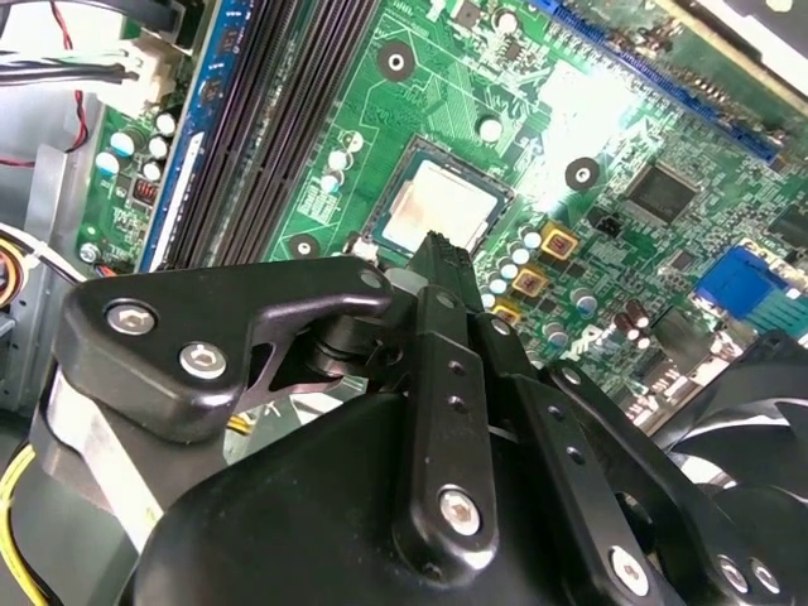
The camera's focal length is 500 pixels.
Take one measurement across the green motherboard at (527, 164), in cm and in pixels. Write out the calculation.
Physical size ~ 15.5 cm
Edges: (342, 92), (734, 244)
Apparent size = sqrt((734 - 342)**2 + (244 - 92)**2) = 420 px
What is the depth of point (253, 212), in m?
0.184
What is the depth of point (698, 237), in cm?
18.8
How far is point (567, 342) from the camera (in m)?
0.212
